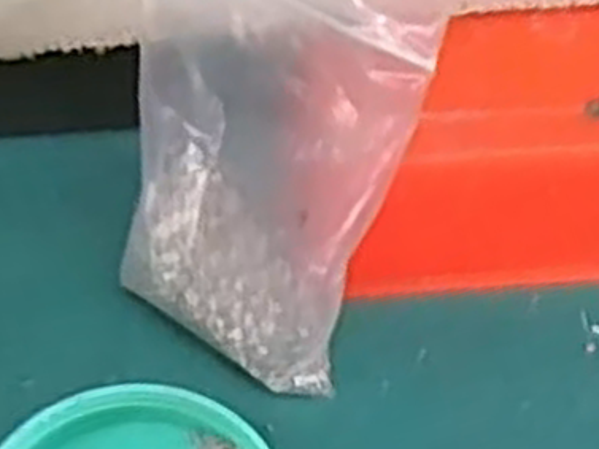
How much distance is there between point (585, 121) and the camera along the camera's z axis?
27.6 cm

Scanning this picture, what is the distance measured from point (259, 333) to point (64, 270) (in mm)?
56

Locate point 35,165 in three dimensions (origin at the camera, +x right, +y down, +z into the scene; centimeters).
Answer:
(-6.7, -1.4, 32.4)

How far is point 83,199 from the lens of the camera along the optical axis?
0.318 m

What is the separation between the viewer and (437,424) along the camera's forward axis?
10.90 inches

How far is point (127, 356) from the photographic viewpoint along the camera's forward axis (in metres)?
0.291

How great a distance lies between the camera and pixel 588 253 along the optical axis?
29.2 centimetres

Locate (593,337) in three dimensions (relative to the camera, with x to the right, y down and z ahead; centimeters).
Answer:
(7.0, 2.7, 28.6)

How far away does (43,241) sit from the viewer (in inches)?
12.32

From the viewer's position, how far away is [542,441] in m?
0.272

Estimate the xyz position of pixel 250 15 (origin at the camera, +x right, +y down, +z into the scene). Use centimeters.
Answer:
(-0.9, -4.1, 25.1)

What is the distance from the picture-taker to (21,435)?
0.263 metres

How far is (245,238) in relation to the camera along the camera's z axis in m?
0.287
